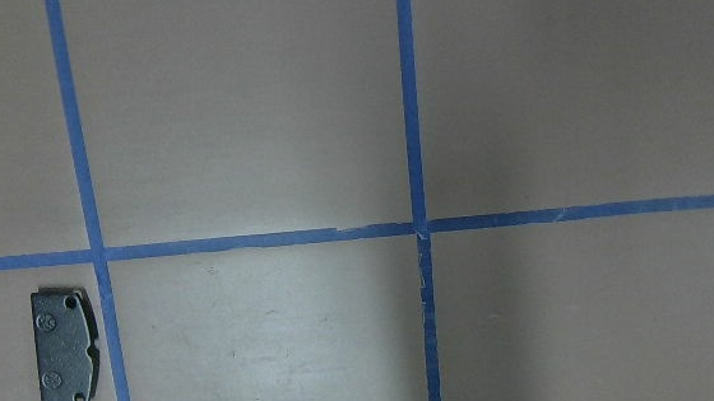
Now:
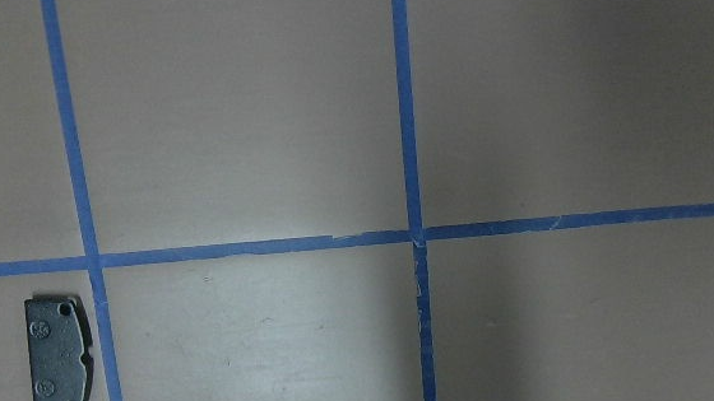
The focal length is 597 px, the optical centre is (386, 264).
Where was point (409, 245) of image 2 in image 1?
[413, 237]
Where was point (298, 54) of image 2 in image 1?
[302, 46]
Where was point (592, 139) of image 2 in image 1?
[596, 130]
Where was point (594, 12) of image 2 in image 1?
[599, 2]
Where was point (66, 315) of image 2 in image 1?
[72, 308]
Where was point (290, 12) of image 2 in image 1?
[293, 3]
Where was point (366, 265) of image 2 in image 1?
[370, 257]
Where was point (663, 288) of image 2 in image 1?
[667, 279]
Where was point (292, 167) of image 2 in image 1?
[296, 160]
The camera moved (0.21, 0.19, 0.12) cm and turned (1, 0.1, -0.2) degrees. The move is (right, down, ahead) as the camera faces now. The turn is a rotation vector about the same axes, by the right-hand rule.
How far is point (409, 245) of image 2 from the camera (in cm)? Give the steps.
Same point in image 1: (413, 237)
Lens distortion: small
Without the rotation = (413, 237) rotated by (-1, -0.1, 0.2) degrees = (412, 248)
Shift in x = 412 − 409 = 3 px, too small to triangulate
Depth ≈ 44.7 cm
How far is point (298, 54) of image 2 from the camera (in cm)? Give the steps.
Same point in image 1: (302, 46)
Lens distortion: small
Without the rotation = (302, 46) rotated by (-1, -0.1, 0.2) degrees = (302, 57)
Shift in x = 302 − 298 = 4 px, too small to triangulate
Depth ≈ 41.7 cm
